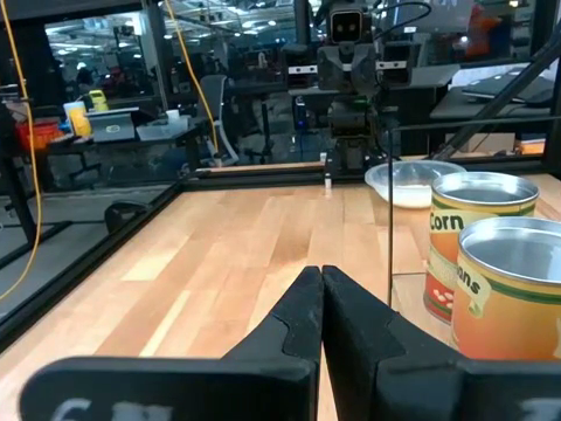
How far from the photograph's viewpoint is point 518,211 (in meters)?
0.235

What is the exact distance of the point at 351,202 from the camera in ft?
2.141

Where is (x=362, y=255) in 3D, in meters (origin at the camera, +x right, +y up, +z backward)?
(0.104, -0.057, -0.478)

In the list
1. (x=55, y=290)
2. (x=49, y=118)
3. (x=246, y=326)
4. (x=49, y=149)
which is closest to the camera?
(x=246, y=326)

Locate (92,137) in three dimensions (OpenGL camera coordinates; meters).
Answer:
(-1.035, 0.403, -2.088)

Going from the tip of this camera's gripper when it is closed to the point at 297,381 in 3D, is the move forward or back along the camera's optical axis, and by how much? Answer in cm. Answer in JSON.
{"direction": "back", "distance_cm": 7.4}

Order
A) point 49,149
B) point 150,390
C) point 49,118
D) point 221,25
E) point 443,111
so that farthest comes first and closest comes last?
point 221,25 → point 49,118 → point 49,149 → point 443,111 → point 150,390

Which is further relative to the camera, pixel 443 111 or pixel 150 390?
pixel 443 111

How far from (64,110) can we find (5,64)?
376mm

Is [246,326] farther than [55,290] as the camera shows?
No

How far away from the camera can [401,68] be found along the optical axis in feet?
1.789

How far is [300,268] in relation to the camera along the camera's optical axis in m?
0.466

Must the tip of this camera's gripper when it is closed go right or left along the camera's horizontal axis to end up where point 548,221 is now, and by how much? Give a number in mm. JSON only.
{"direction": "right", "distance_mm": 134}

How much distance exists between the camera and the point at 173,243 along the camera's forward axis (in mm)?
571

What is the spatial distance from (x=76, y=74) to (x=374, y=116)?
145.41 inches

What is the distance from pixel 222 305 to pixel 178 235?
22.3cm

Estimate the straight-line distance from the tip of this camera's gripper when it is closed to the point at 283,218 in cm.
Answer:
51.2

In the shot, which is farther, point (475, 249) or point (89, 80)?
point (89, 80)

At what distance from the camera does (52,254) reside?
2646mm

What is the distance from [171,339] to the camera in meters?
0.364

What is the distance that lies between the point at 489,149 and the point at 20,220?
295.7 centimetres

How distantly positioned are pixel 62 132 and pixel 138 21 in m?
1.684

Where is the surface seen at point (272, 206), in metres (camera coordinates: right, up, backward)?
(-0.013, 0.007, -0.673)

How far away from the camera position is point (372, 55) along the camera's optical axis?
0.529 m

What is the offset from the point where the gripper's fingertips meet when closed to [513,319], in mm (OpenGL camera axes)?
(93, -28, -56)

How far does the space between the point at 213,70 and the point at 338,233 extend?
316.4cm

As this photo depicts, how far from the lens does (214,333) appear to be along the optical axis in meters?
0.365
